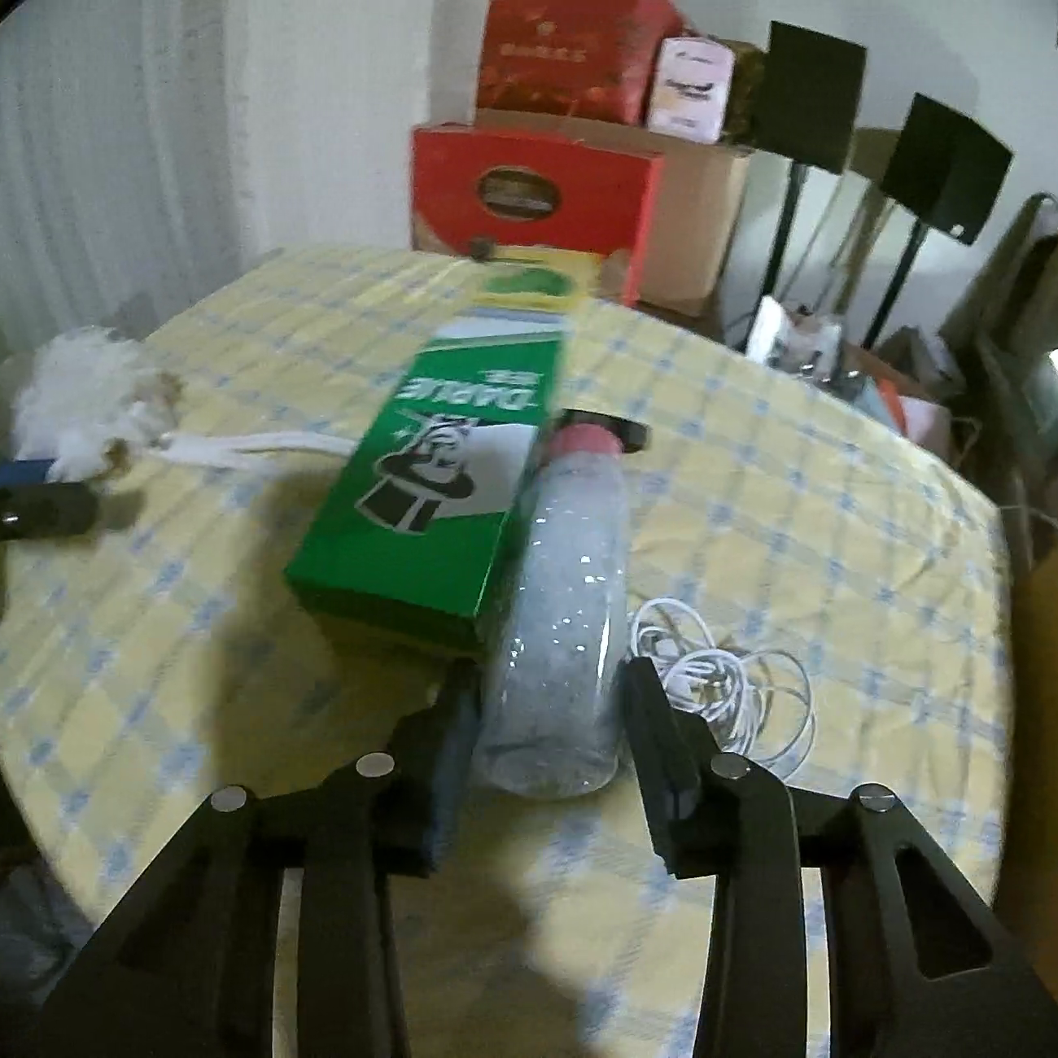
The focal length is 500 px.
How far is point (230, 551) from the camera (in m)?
0.147
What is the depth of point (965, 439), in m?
0.496
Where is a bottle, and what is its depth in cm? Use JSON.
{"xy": [551, 718], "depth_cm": 9.3}
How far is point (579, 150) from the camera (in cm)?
44.0
